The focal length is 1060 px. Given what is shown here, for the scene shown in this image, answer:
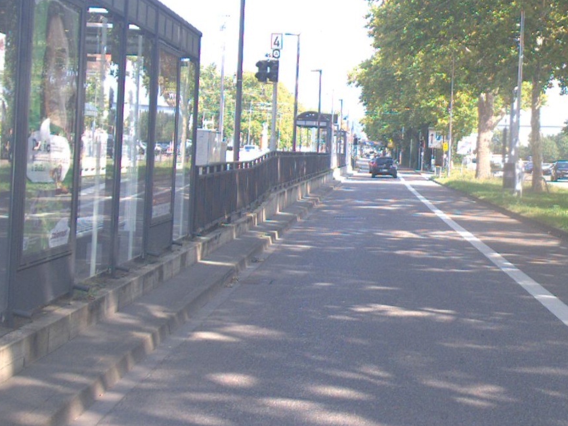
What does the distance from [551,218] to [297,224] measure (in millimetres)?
5618

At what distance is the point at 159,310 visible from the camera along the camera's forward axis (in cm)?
920

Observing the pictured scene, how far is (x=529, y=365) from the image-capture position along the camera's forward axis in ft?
24.2

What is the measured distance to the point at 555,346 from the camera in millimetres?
8204

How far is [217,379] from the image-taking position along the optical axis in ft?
23.1

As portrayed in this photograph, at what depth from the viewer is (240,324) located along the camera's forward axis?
9.27 metres

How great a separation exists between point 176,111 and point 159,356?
16.1 ft

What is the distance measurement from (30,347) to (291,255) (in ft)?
28.4

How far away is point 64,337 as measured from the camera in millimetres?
7640

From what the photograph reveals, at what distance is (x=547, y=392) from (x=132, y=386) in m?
2.61

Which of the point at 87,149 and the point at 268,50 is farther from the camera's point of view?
the point at 268,50

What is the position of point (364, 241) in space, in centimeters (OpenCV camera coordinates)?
(136, 46, 1795)

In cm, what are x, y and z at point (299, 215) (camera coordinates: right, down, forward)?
(38, 5, 2541)

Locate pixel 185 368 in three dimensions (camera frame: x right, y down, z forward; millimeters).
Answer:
(-656, 995, 7344)

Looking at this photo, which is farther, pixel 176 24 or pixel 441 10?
pixel 441 10

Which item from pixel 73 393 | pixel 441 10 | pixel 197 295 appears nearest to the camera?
pixel 73 393

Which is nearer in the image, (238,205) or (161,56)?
(161,56)

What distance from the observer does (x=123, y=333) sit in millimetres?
7982

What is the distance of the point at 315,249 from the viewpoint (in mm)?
16406

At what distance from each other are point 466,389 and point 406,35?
37.7 m

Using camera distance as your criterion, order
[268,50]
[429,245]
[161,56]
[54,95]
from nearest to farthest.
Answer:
[54,95], [161,56], [429,245], [268,50]

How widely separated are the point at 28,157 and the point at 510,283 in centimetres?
671

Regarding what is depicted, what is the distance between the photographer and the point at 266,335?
28.8ft
